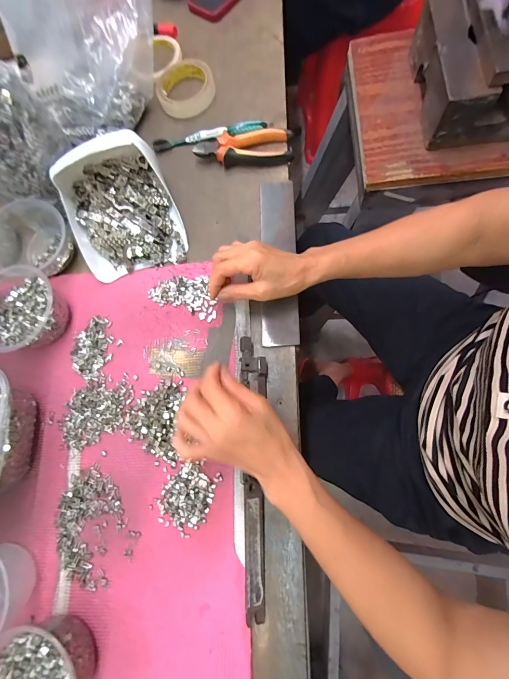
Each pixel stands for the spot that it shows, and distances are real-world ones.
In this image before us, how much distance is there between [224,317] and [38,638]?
0.393m

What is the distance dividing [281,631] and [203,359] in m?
0.316

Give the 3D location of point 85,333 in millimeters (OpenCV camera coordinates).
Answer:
(-241, -9, 431)

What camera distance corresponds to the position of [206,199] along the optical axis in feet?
1.571

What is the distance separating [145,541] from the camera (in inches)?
14.18

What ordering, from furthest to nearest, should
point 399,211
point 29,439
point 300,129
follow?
1. point 300,129
2. point 399,211
3. point 29,439

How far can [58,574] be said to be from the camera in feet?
1.221

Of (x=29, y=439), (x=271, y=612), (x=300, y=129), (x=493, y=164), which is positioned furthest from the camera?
(x=300, y=129)

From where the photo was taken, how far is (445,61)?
0.411 m

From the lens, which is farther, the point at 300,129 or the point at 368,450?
the point at 300,129

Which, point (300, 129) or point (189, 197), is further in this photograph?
point (300, 129)

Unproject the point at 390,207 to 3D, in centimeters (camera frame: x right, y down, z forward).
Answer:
(23.8, -23.0, 52.8)

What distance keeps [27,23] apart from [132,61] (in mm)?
150

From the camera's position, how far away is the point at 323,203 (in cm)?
94.9

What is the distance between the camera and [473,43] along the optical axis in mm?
410

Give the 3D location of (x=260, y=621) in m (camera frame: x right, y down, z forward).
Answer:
(0.007, 0.306, 0.328)

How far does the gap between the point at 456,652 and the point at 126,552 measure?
335 millimetres

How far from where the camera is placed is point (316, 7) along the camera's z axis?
2.605ft

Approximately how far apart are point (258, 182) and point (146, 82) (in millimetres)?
306

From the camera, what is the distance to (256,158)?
0.456 meters

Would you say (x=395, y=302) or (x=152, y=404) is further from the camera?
(x=395, y=302)

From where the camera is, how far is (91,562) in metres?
0.365

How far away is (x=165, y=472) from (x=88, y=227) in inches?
14.37
